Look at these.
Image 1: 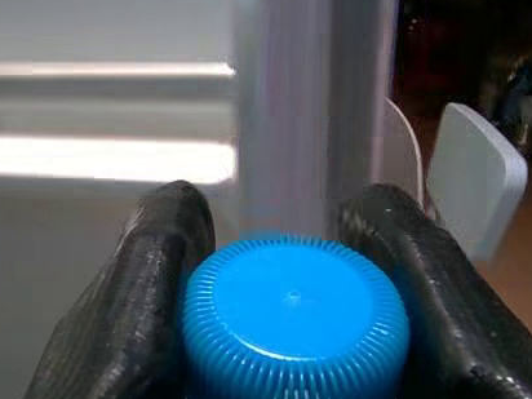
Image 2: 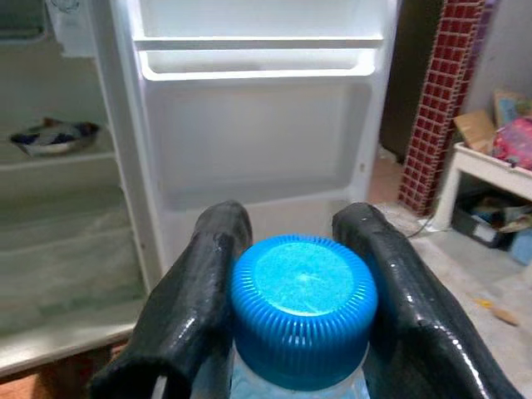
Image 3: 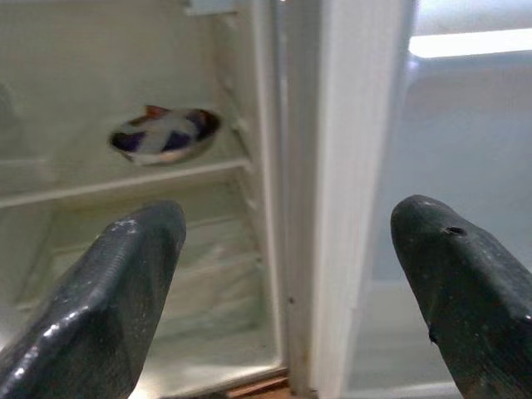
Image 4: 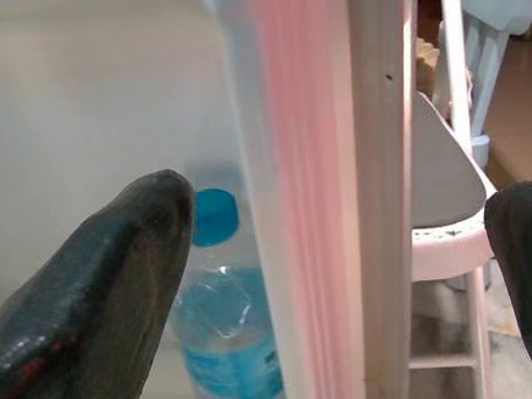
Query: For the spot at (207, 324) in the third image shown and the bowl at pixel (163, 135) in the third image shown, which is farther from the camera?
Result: The spot at (207, 324) in the third image shown
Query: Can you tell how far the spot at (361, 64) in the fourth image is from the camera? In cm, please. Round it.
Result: Approx. 20 cm
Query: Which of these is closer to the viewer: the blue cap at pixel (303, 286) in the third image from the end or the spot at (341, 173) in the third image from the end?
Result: The blue cap at pixel (303, 286) in the third image from the end
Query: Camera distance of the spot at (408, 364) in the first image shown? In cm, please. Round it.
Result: Approx. 7 cm
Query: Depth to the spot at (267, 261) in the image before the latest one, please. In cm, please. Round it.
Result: Approx. 54 cm
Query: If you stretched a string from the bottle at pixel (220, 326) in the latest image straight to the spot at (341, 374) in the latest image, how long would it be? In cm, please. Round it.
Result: Approx. 7 cm
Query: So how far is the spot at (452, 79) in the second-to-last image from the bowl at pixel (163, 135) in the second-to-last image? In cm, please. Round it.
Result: Approx. 37 cm
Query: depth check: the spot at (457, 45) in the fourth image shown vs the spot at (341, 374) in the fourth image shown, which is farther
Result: The spot at (457, 45) in the fourth image shown
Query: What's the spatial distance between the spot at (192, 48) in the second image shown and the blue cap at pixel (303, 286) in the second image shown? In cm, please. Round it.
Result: Approx. 44 cm
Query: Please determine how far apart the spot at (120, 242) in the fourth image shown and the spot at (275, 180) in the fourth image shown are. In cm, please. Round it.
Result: Approx. 9 cm
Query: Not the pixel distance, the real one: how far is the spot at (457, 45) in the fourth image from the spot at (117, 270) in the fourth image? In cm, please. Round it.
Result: Approx. 65 cm
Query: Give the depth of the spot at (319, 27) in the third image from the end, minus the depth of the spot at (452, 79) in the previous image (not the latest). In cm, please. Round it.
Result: 30 cm
